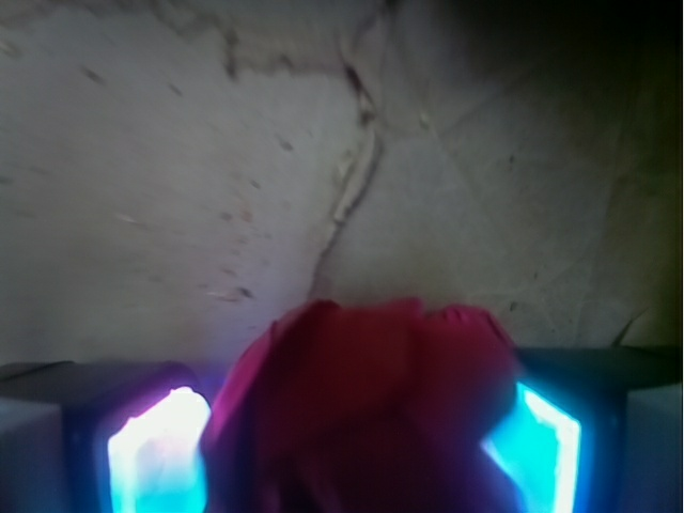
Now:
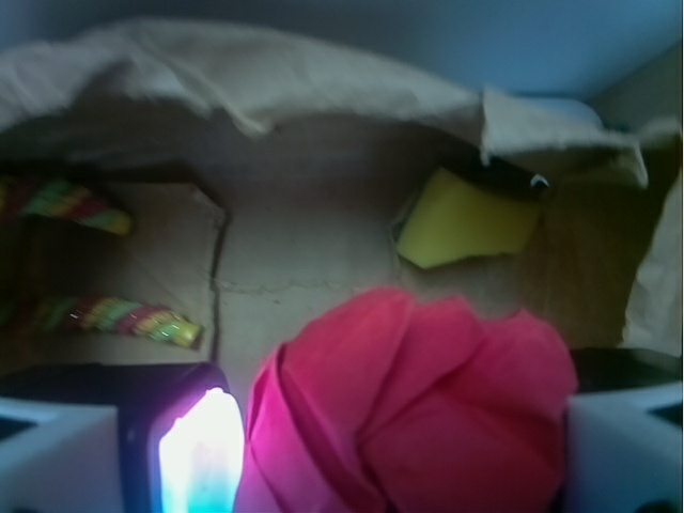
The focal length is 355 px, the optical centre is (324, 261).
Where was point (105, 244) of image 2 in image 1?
out of view
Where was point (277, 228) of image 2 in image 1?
out of view
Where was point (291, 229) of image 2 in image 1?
out of view
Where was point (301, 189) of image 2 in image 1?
out of view
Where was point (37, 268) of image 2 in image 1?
out of view
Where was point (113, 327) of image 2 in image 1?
out of view
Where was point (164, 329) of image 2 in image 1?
out of view
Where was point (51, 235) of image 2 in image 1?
out of view
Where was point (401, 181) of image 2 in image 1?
out of view
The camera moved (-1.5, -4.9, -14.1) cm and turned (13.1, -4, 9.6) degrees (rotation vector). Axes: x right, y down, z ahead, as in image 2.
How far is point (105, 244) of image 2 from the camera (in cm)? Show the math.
Same point in image 1: out of view, so can't triangulate
Depth by eye ~ 19.6 cm
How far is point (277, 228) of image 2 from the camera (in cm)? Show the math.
Same point in image 1: out of view, so can't triangulate
Depth by eye ~ 20.4 cm
